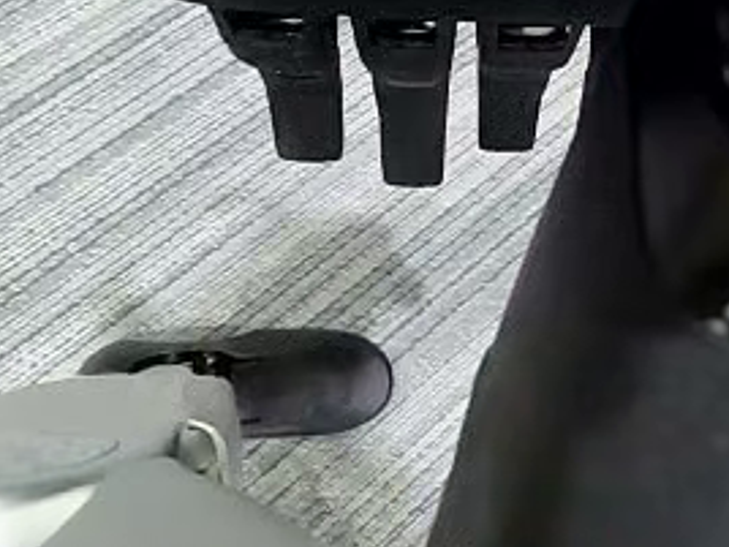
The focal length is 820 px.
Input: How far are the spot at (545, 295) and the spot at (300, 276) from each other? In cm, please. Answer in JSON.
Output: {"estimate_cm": 52.3}
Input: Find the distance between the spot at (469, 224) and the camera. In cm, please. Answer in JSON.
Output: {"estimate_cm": 61.1}
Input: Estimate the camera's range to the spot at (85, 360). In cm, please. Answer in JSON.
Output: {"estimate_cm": 58.9}
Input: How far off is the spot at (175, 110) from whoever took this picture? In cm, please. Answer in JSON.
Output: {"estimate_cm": 59.4}
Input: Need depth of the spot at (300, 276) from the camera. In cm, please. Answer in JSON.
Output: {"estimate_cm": 60.1}
